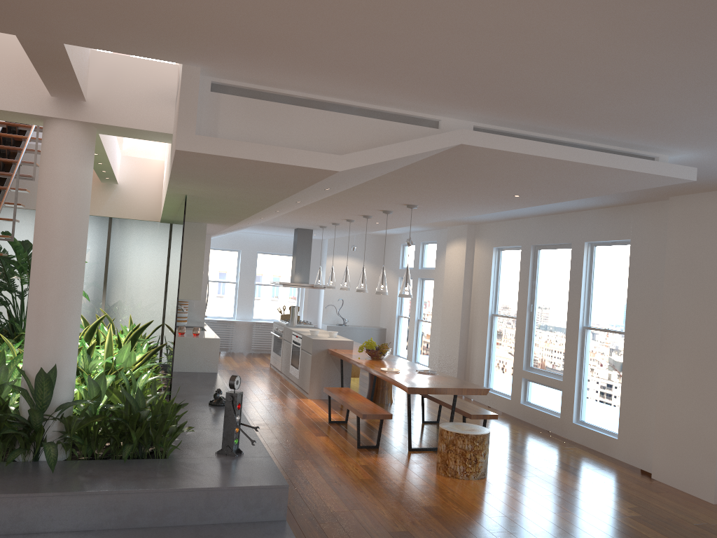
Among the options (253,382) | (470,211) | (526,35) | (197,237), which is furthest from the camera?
(253,382)

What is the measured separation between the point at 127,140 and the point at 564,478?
264 inches

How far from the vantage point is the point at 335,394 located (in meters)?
7.01

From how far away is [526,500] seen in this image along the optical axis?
16.5 feet

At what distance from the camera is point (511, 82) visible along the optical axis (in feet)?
10.1

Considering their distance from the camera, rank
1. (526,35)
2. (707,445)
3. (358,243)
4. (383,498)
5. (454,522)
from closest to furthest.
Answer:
(526,35)
(454,522)
(383,498)
(707,445)
(358,243)

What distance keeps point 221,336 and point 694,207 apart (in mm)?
9512

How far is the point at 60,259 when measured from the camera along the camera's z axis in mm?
4032

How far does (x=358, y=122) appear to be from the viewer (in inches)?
142

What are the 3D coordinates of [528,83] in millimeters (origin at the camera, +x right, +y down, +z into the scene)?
(843, -919, 3070)

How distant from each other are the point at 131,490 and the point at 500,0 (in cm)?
318

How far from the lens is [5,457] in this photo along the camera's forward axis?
4.09m

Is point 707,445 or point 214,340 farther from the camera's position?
point 214,340

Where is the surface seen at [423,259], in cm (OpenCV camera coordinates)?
(124, -18, 1178)

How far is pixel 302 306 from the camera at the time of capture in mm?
13545

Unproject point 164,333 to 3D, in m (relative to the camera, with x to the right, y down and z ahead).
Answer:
(-2.40, 0.80, 7.66)

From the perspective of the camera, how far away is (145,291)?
8.32 meters

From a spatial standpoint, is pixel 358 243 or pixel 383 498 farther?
pixel 358 243

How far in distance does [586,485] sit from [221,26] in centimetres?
491

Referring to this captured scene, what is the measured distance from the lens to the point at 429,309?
11487 mm

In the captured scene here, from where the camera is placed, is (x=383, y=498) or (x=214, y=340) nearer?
(x=383, y=498)

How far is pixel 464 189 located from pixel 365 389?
516 cm

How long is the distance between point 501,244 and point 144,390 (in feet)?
19.0
